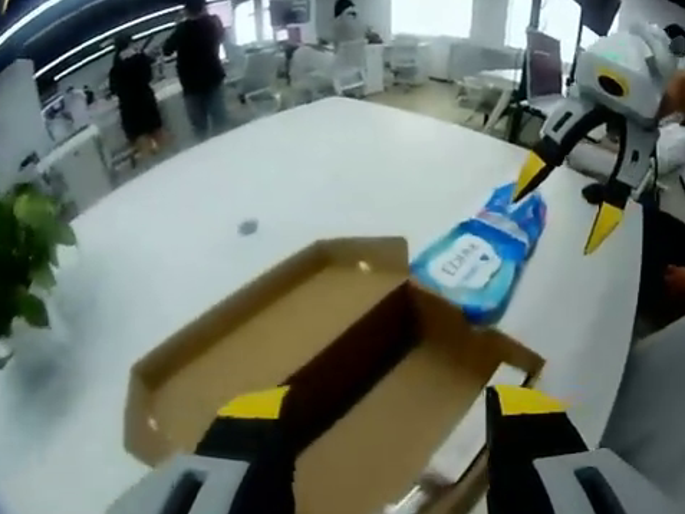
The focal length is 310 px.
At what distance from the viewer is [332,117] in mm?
939

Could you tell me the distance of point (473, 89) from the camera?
2.118 meters

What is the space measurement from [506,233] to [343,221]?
0.260 meters

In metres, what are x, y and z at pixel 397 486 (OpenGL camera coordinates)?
(0.040, -0.209, -0.216)

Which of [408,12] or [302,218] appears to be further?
[408,12]

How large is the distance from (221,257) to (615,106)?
539mm

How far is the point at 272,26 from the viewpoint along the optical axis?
2.790 metres

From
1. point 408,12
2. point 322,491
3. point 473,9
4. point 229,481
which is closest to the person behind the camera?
point 229,481

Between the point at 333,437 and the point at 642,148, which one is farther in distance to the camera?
the point at 333,437

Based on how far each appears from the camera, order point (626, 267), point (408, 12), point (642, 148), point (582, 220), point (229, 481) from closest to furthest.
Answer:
1. point (229, 481)
2. point (642, 148)
3. point (626, 267)
4. point (582, 220)
5. point (408, 12)

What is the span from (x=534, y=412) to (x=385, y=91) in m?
4.624

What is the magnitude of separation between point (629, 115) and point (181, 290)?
580mm

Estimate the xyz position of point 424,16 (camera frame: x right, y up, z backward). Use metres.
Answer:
(1.162, 4.009, -3.738)

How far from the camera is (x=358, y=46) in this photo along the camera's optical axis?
2593mm

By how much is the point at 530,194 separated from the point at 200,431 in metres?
0.545

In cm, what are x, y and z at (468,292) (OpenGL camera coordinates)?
(14.6, -4.2, -33.0)

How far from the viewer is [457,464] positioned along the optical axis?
0.176 m

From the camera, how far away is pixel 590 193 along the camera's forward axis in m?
0.500

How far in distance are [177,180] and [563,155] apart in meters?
0.831

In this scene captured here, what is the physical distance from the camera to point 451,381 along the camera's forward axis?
0.287m

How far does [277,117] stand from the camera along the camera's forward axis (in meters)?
1.003

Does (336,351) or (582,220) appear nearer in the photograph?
(336,351)

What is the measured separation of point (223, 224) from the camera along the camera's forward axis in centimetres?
53.8
